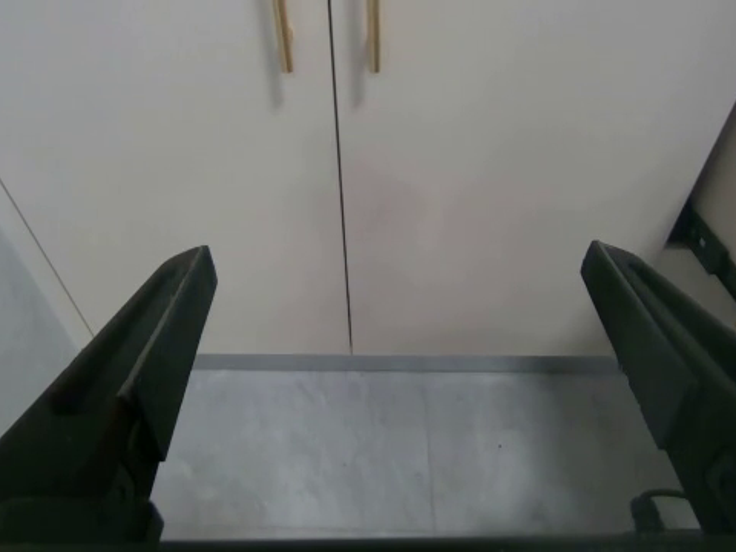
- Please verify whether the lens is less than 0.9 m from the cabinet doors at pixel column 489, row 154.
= yep
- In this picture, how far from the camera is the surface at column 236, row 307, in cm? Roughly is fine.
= 75
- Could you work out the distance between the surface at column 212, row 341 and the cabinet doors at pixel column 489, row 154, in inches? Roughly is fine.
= 20
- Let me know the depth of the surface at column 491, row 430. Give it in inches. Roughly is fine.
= 33
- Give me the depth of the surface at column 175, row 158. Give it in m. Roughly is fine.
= 0.58
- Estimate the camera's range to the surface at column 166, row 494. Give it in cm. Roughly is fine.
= 78
